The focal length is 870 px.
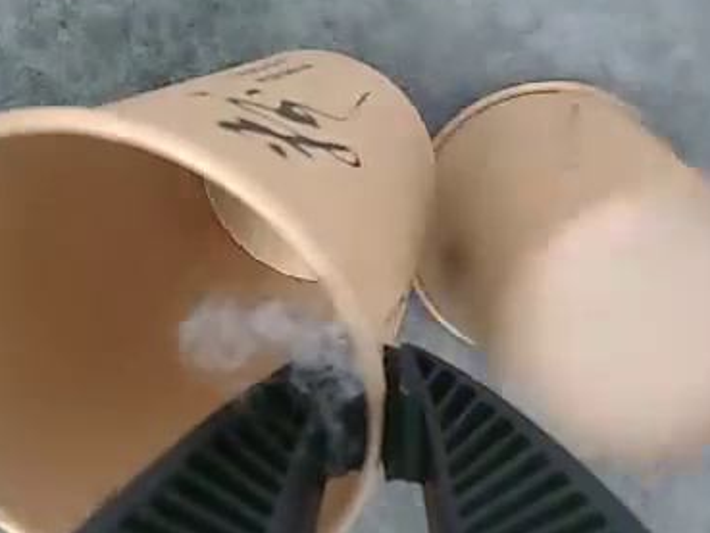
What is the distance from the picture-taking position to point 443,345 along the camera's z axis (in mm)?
234

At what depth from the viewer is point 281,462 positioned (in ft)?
0.367

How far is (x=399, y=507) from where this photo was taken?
9.37 inches

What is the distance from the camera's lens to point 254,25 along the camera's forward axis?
0.219 m

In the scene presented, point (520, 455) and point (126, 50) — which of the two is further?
point (126, 50)

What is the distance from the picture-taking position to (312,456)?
0.372 feet

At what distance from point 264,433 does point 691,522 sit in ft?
0.615

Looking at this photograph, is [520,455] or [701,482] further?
[701,482]

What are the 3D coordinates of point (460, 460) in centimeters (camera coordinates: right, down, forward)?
(1.3, 2.5, 11.0)

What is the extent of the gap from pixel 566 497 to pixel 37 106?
0.165 meters

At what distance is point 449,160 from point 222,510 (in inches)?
5.23

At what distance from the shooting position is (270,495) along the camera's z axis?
10.5 centimetres

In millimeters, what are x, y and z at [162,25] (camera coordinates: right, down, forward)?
(-47, -59, 216)

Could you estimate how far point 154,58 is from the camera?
0.216m

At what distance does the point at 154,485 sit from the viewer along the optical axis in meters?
0.100

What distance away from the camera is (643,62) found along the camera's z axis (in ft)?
0.774

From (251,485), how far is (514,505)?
3.1 centimetres

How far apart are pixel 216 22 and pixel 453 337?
0.102 m

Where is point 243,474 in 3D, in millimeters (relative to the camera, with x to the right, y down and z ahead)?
(-13, 25, 106)

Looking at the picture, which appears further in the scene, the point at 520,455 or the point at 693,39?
the point at 693,39

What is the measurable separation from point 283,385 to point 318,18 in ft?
0.414
